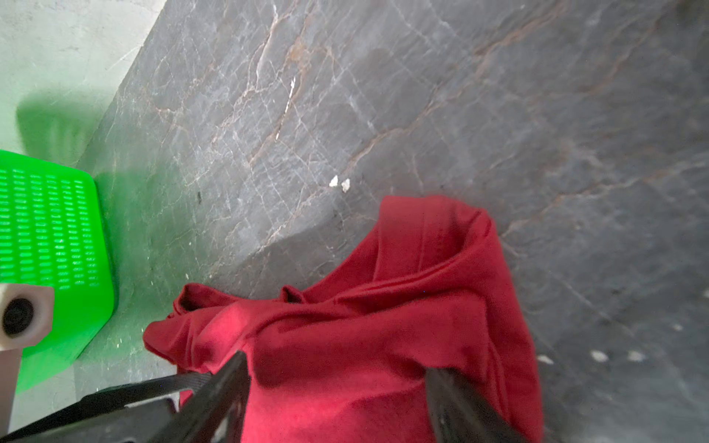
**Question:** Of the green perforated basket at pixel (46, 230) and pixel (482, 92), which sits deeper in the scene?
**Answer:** the green perforated basket at pixel (46, 230)

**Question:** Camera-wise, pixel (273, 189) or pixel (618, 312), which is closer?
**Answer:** pixel (618, 312)

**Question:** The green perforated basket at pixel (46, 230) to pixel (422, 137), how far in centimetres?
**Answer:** 38.7 cm

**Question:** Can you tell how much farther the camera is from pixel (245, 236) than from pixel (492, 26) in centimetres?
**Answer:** 7.6 cm

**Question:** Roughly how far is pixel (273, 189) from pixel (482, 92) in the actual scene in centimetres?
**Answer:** 11.2 cm

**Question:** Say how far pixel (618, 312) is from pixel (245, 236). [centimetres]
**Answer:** 17.0 cm

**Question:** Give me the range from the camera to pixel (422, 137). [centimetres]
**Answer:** 10.1 cm

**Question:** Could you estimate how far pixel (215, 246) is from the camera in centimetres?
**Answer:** 18.3 cm

